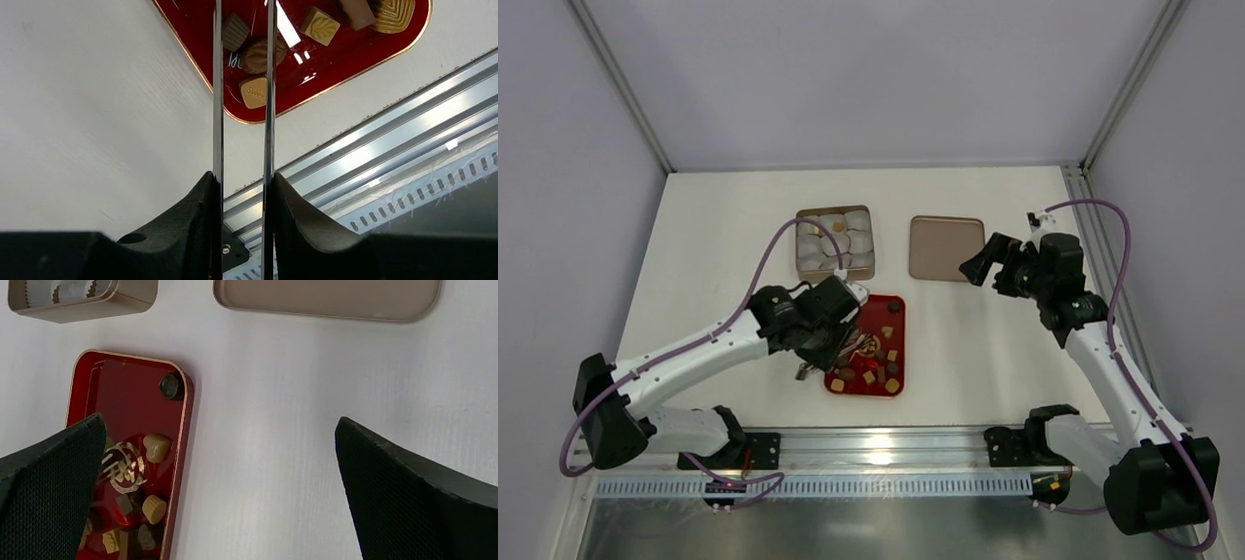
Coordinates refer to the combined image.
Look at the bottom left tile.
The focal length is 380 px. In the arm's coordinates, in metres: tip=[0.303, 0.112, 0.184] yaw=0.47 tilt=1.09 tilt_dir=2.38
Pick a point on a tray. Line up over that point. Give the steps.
Tray: pixel (122, 388)
Going straight down, the gripper lands at: (342, 425)
Error right in the image ~ -0.236 m
Error up in the image ~ 0.038 m
Image right, in the arm's axes = (cos(yaw), sin(yaw)) = (cos(0.47), sin(0.47)) = (0.892, 0.453)
Image up, in the arm's axes = (-sin(yaw), cos(yaw)) = (-0.453, 0.892)
Move = error right * image right + error up * image up = -0.236 * (0.892, 0.453) + 0.038 * (-0.453, 0.892) = (-0.228, -0.073) m
Goal = tip + move = (0.303, 0.112) + (-0.228, -0.073) = (0.075, 0.039) m
Distance to move = sqrt((-0.228)**2 + (-0.073)**2) = 0.239 m
Lined up to begin with (within 0.02 m)? 0.239 >= 0.02, so no
